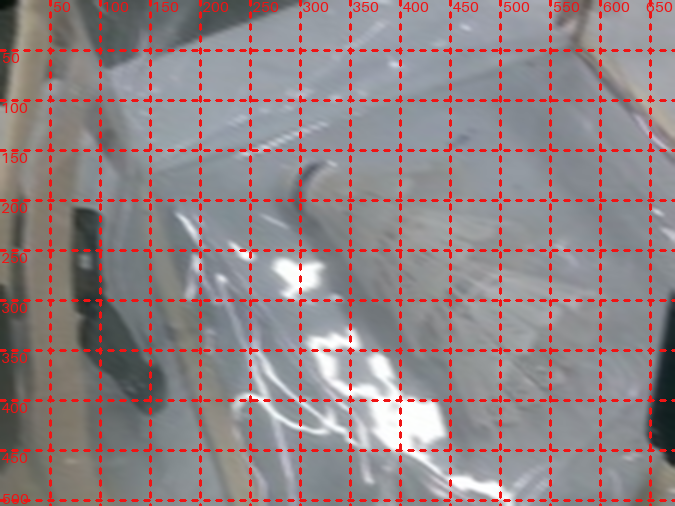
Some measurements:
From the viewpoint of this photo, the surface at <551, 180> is 341 millimeters away.
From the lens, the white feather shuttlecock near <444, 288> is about 310 millimeters away.
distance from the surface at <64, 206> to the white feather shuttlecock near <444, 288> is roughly 172 millimeters
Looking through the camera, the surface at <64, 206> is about 187 millimeters away.
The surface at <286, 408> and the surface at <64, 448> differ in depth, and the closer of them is the surface at <64, 448>.
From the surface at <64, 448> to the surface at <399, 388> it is 147 millimeters.
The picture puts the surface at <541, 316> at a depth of 302 millimeters.
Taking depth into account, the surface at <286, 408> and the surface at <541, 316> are 110 millimeters apart.
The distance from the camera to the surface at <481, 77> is 377 millimeters.
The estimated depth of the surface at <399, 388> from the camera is 288 millimeters.
